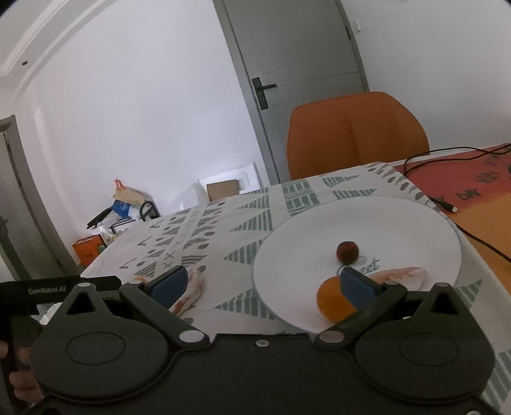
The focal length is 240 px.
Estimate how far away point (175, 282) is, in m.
0.112
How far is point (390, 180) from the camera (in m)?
0.373
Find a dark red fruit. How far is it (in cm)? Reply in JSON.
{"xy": [347, 251], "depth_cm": 23.5}
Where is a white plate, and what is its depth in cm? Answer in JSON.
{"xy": [383, 223], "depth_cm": 25.9}
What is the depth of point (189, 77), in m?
1.471
